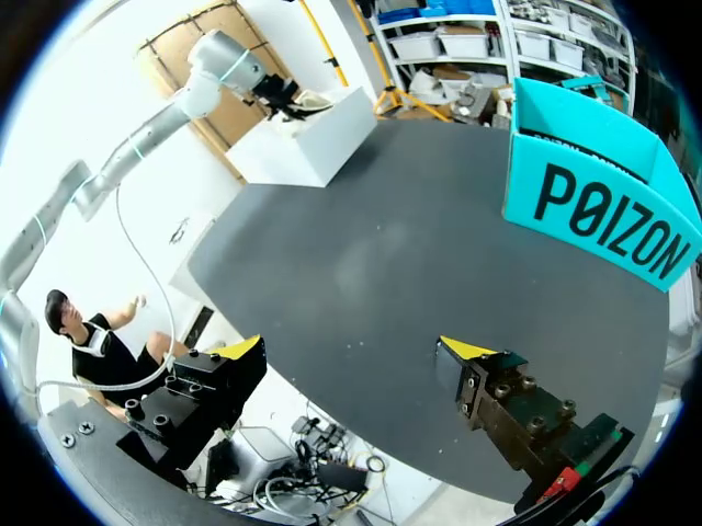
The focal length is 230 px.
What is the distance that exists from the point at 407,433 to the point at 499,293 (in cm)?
21.1

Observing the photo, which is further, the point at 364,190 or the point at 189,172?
the point at 189,172

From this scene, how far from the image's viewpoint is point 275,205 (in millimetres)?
558

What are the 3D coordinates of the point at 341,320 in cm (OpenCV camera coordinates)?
(-1.7, 8.6, 32.6)

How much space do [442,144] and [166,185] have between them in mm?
1503

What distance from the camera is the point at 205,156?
1164mm

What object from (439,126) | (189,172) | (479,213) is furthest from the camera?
(189,172)

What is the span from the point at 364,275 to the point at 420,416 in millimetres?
218

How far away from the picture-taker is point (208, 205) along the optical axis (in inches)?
51.69

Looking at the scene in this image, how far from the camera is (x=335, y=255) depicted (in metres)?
0.40

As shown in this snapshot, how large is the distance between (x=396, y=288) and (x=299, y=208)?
0.30 metres

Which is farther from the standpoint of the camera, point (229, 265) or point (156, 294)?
point (156, 294)

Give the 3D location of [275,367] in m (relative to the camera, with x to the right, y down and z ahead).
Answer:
(-0.121, 0.168, 0.322)

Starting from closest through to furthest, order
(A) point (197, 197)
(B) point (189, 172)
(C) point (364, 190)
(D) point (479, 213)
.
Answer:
(D) point (479, 213) → (C) point (364, 190) → (B) point (189, 172) → (A) point (197, 197)

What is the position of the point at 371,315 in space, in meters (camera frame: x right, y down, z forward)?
(0.025, 0.075, 0.314)

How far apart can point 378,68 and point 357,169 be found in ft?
7.00

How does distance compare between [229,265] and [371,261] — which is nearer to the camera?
[371,261]

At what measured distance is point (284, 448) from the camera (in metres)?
0.74

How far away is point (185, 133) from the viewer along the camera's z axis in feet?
3.27

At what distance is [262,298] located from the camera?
0.41m

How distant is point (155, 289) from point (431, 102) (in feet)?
9.78

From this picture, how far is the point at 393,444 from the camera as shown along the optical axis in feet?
0.69

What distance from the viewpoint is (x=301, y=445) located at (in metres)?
0.75
